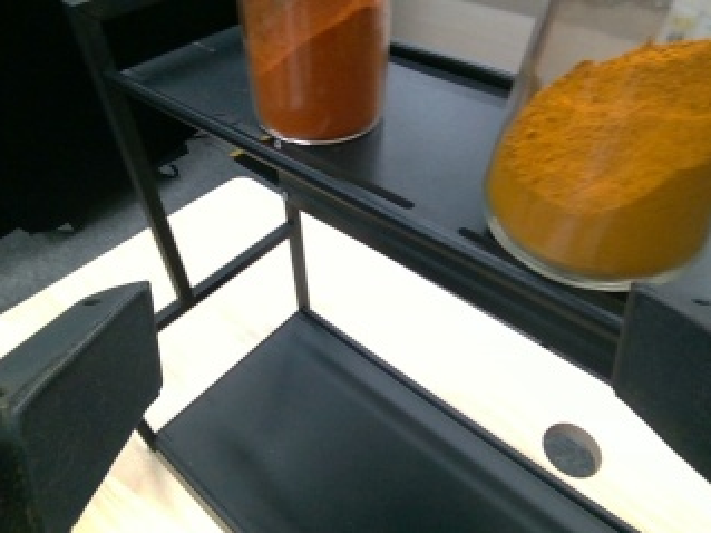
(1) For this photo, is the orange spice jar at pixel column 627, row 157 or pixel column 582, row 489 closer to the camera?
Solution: Closer: the orange spice jar at pixel column 627, row 157
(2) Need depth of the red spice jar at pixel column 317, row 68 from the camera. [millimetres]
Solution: The red spice jar at pixel column 317, row 68 sits about 185 millimetres away.
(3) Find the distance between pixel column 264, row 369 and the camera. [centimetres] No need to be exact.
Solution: The camera is 44 centimetres from pixel column 264, row 369.
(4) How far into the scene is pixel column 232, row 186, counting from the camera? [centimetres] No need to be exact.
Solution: It's about 67 centimetres away.
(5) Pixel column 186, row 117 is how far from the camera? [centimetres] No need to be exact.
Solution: Roughly 22 centimetres from the viewpoint.
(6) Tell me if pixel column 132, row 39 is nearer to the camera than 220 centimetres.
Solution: yes
